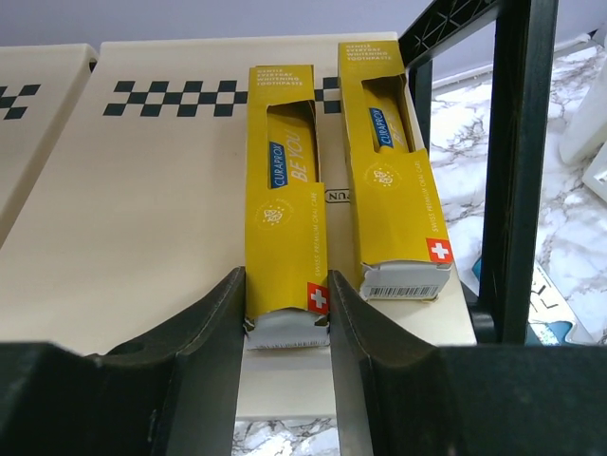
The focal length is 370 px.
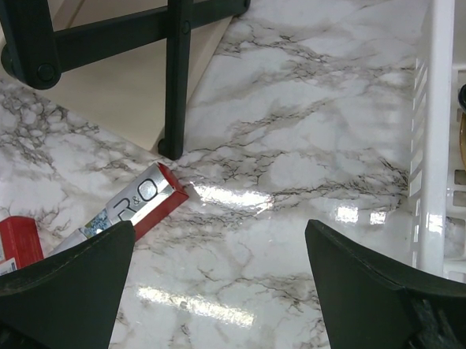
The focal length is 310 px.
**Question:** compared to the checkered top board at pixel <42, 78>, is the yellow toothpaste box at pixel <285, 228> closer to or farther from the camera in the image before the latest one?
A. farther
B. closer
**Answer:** B. closer

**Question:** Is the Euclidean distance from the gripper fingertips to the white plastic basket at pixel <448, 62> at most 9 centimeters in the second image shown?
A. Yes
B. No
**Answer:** B. No

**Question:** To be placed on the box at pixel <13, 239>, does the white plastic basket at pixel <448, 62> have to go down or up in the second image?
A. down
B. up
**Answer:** A. down

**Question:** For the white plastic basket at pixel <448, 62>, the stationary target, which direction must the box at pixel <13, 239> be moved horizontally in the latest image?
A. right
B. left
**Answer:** A. right

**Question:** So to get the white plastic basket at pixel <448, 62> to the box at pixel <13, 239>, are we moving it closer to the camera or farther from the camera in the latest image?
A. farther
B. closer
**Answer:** A. farther

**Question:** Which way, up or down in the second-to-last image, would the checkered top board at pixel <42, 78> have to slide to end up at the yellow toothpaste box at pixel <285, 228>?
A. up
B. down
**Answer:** B. down

